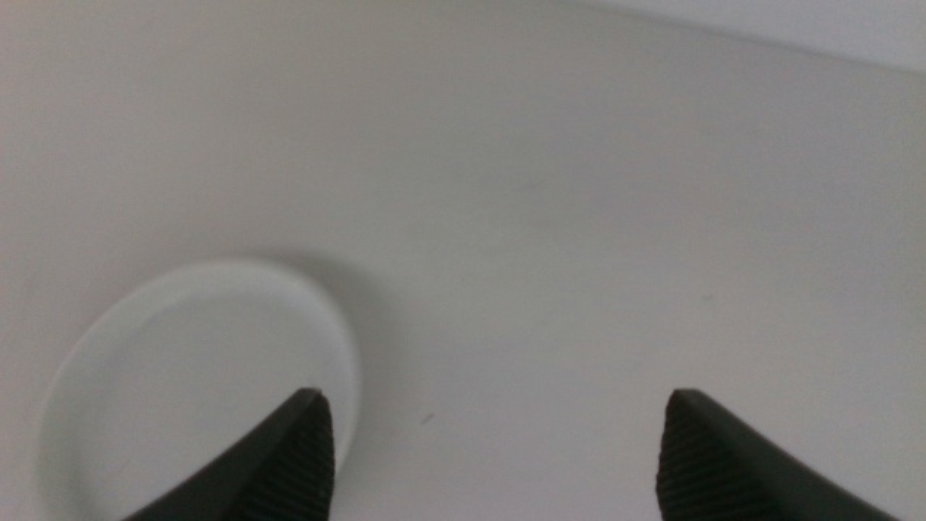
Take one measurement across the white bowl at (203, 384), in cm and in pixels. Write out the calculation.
True size ≈ 18.6 cm
Edge pixels: (43, 417), (355, 349)
Apparent size = √((355 - 43)² + (417 - 349)²) = 319 px
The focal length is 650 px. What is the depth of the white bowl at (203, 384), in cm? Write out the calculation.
Distance = focal length · true size / apparent size = 650 · 18.6 / 319 = 37.9 cm
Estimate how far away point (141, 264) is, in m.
0.460
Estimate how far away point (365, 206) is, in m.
0.462
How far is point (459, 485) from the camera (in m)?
0.369
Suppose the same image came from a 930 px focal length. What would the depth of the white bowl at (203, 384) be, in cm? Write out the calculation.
Distance = focal length · true size / apparent size = 930 · 18.6 / 319 = 54.2 cm
